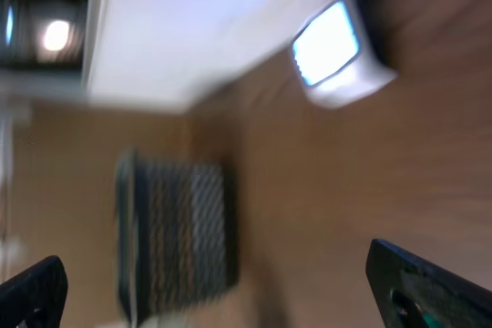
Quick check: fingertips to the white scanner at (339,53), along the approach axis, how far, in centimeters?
34.0 cm from the fingertips.
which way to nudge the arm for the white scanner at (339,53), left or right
The white scanner at (339,53)? right.
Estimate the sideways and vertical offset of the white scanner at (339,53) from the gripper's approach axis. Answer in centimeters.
The gripper should go 17.1 cm to the right and 4.2 cm up.
